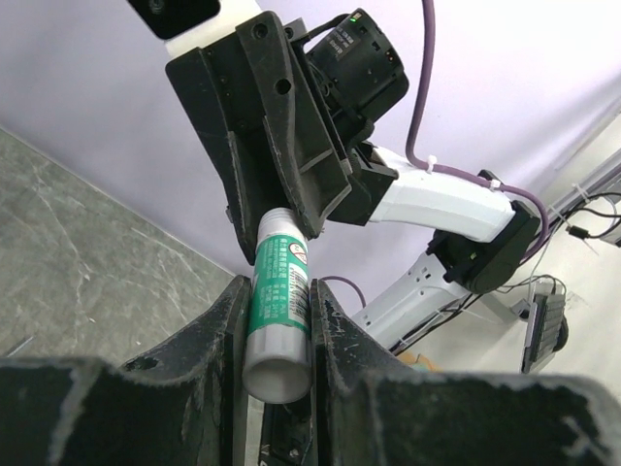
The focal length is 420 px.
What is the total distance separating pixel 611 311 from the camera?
1.251 meters

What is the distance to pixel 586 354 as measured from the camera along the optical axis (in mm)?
1346

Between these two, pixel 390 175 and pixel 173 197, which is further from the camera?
pixel 173 197

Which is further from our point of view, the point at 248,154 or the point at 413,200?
the point at 413,200

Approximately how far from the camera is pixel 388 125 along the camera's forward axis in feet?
2.487

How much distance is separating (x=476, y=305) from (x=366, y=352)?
95.7 cm

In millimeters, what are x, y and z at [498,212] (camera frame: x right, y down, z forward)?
(204, -23, 458)

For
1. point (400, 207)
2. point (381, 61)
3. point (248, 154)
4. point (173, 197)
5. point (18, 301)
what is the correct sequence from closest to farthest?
point (248, 154) < point (381, 61) < point (400, 207) < point (18, 301) < point (173, 197)

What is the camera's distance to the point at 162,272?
2.303ft

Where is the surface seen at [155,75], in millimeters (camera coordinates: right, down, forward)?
(-262, -267, 702)

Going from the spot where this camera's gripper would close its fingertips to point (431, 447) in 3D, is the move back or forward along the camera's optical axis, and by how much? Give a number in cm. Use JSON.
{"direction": "back", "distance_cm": 11.9}

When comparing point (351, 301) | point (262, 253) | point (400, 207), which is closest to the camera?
point (262, 253)

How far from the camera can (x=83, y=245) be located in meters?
0.628

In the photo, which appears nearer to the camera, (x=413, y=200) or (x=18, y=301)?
(x=413, y=200)

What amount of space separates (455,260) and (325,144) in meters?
0.353

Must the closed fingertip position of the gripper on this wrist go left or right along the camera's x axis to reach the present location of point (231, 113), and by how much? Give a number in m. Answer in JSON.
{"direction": "left", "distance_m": 0.032}

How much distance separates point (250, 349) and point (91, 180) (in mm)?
825

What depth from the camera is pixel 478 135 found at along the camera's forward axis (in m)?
0.804

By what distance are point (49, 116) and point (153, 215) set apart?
0.813 feet

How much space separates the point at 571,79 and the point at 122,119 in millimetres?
816

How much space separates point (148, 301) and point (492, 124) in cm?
68.6

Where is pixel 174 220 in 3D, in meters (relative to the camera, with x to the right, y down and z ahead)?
(-0.274, -0.024, 0.835)

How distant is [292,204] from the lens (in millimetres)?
170

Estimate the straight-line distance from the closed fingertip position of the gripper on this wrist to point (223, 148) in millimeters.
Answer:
81

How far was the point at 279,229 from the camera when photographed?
0.161 meters

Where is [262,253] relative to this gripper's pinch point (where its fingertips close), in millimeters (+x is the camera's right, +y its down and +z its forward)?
(-8, -11, -1)

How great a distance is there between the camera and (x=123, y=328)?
57.0cm
